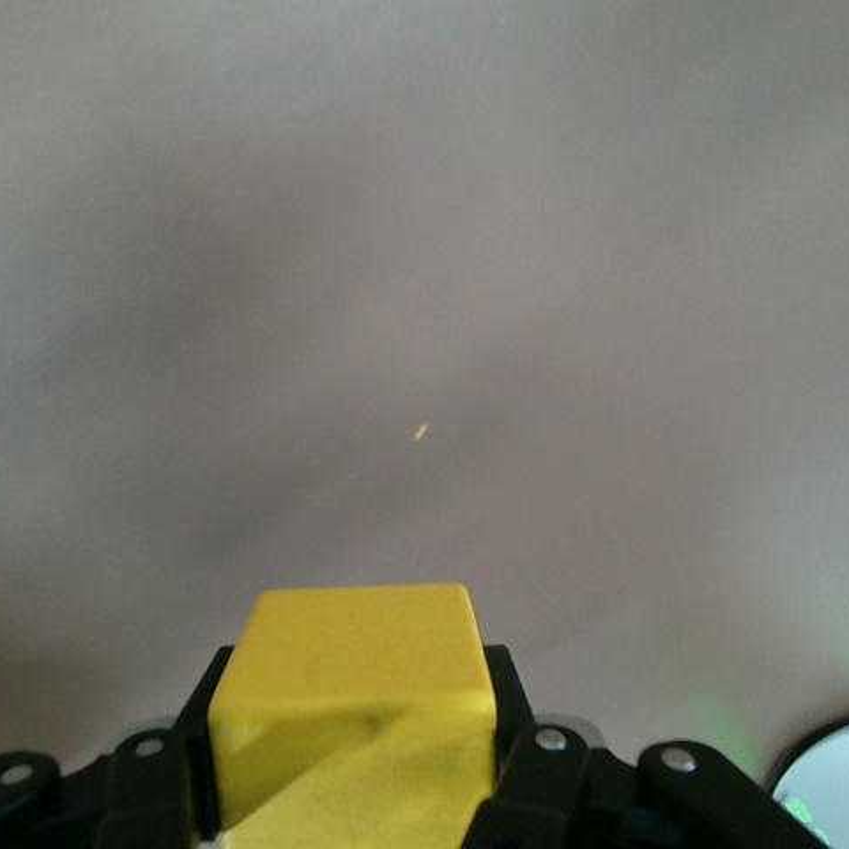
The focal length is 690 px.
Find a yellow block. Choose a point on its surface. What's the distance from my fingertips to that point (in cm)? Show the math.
Where the fingertips would meet: at (364, 676), depth ≈ 16.4 cm
Yellow block: at (352, 711), depth ≈ 12.0 cm
Ahead = object depth - fingertip depth = 12.0 - 16.4 = -4.4 cm
Right of the fingertips ≈ 0.1 cm
Down from the fingertips ≈ -1.0 cm
Distance = sqrt(ahead^2 + right^2 + down^2) = sqrt((-4.4)^2 + 0.1^2 + (-1.0)^2) = 4.5 cm
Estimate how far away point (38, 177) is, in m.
0.287
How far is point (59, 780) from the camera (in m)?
0.110
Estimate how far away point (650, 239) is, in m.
0.337
